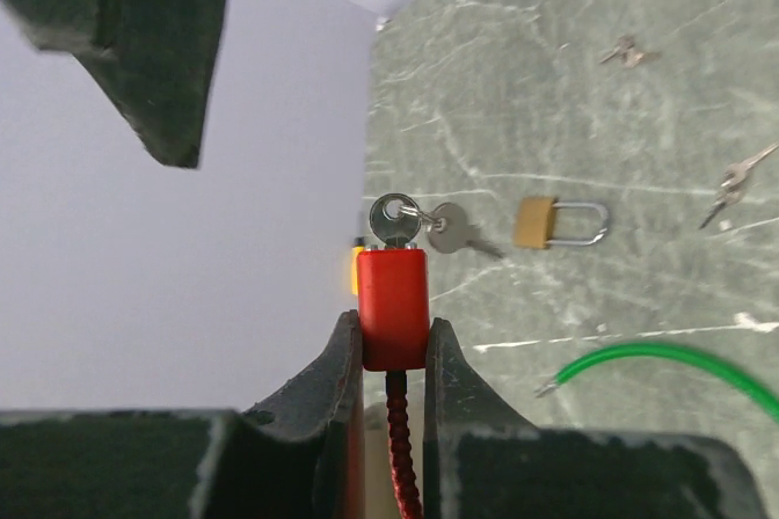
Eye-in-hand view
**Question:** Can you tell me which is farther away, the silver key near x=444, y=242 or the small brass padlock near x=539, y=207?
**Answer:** the silver key

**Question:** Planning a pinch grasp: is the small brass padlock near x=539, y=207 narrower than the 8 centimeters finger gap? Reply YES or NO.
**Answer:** YES

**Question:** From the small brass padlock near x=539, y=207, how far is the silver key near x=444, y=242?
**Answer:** 17.7 centimeters

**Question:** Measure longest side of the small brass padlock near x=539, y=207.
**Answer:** 10.4 centimeters

